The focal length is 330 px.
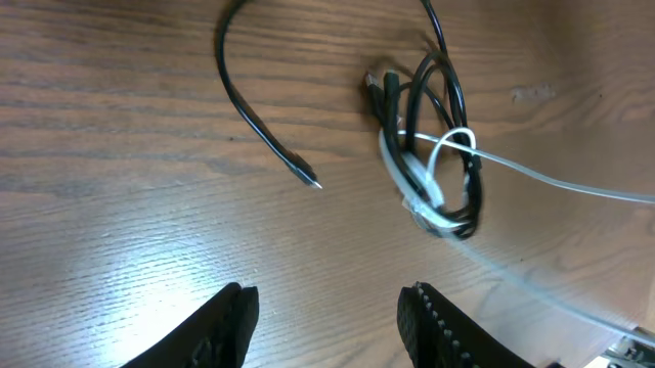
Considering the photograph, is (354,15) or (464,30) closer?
(354,15)

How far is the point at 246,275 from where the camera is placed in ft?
0.79

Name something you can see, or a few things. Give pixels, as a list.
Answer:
- thin black cable (256, 129)

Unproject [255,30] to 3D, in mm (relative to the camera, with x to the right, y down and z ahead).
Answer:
(-47, -98, 210)

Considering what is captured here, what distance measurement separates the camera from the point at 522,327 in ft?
1.51

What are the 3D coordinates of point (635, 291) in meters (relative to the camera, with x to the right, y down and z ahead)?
(0.608, 0.214, 0.656)

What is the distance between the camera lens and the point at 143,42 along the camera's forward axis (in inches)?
7.20

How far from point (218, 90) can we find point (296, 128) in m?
0.06

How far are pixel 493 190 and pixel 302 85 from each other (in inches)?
9.88

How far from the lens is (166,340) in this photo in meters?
0.06

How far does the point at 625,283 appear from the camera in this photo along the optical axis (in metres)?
0.62

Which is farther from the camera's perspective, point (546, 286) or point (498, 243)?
point (546, 286)

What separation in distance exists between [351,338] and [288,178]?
16.8cm

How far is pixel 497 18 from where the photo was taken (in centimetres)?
31.5

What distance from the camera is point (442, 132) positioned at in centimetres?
30.9

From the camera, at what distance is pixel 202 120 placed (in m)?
0.20

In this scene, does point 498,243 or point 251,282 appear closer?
point 251,282

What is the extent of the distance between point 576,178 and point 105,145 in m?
0.54
